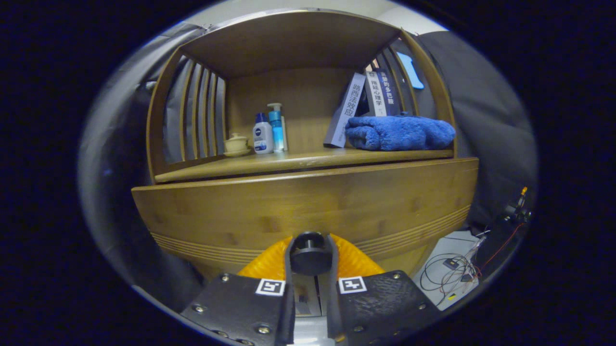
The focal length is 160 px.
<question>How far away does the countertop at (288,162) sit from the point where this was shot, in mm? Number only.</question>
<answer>176</answer>
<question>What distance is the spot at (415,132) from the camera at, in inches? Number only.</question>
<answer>7.0</answer>
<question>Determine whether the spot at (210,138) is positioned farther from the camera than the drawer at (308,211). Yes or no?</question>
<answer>Yes</answer>
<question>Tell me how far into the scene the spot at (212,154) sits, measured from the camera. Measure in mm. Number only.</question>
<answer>392</answer>
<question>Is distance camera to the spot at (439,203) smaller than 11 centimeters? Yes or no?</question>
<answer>No</answer>
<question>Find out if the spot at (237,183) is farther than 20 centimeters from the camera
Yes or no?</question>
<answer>No</answer>
